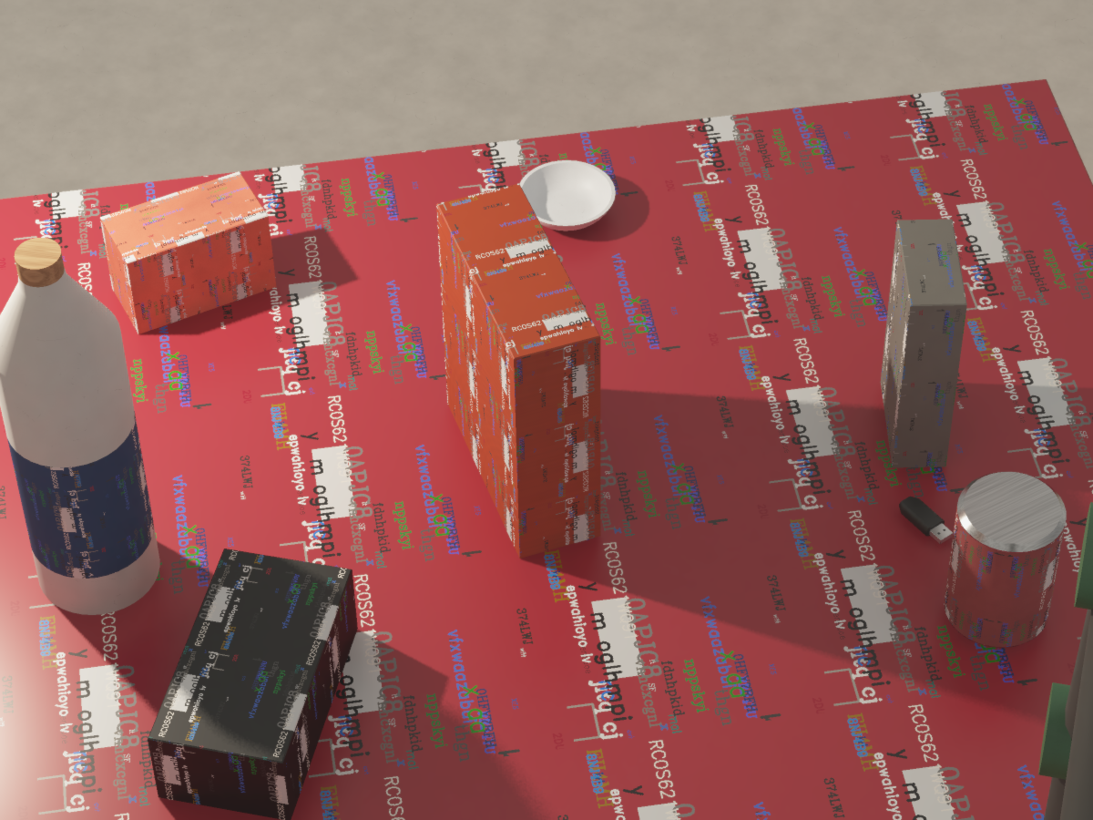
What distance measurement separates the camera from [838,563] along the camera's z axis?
6.710 ft

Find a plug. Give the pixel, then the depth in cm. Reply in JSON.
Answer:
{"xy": [924, 518], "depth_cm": 206.1}

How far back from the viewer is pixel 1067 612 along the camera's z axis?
2.011 metres

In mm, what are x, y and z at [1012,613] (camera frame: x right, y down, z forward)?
(322, 141, 1958)

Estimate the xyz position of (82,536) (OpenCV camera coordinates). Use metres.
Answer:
(-0.321, 0.087, 1.960)

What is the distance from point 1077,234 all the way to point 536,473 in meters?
0.554

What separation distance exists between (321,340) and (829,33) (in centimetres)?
190.5

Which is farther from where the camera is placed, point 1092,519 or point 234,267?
point 234,267

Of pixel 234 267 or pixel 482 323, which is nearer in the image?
pixel 482 323

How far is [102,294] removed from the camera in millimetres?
2249

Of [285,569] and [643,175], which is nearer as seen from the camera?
[285,569]

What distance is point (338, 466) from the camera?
2.118 m

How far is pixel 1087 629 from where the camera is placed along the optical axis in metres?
1.553

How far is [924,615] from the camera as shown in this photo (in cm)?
201.1

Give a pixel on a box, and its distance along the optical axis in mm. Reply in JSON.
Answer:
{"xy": [923, 343], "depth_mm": 2014}

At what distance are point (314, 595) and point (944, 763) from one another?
444 mm

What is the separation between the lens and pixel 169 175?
377.6 cm

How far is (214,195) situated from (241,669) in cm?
46.6

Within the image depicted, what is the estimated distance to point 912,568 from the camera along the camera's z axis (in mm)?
2041
